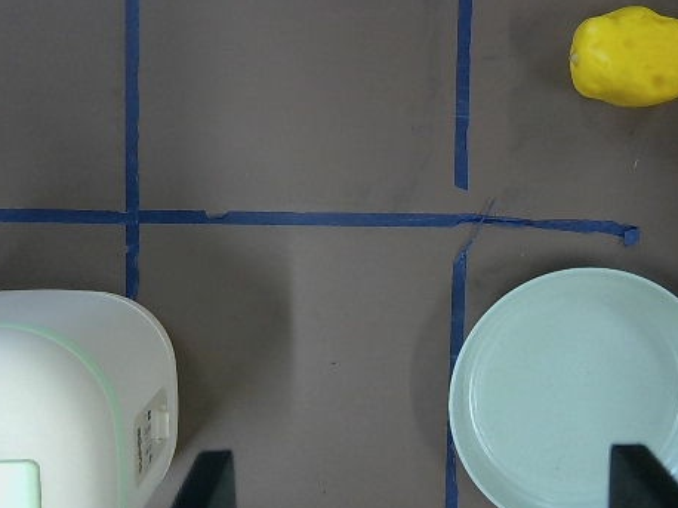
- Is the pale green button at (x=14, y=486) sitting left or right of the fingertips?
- Left
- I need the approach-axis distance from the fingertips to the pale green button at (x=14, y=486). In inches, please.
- Roughly 6.5 in
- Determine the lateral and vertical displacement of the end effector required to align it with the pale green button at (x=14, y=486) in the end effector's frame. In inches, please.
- Left 7.2 in / down 3.6 in
